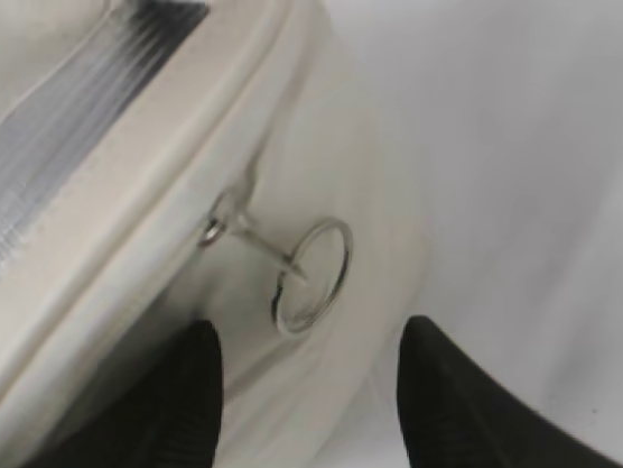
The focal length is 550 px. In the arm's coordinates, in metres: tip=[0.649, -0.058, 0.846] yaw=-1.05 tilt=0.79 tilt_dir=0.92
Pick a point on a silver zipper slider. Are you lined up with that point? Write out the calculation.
Silver zipper slider: pixel (214, 232)
Going straight down, the gripper lands at: (395, 383)
Offset right in the picture ≈ -0.008 m
Offset up in the picture ≈ 0.023 m
Picture right, in the arm's axes = (cos(yaw), sin(yaw)) = (cos(-1.05), sin(-1.05)) = (0.498, -0.867)
Picture up, in the arm's axes = (-sin(yaw), cos(yaw)) = (0.867, 0.498)
Move = offset right × picture right + offset up × picture up = -0.008 × (0.498, -0.867) + 0.023 × (0.867, 0.498) = (0.016, 0.018) m
New position = tip + move = (0.649, -0.058) + (0.016, 0.018) = (0.665, -0.040) m
Distance to move = √(0.016² + 0.018²) = 0.024 m
Lined up (within 0.02 m)? 0.024 ≥ 0.02, so no
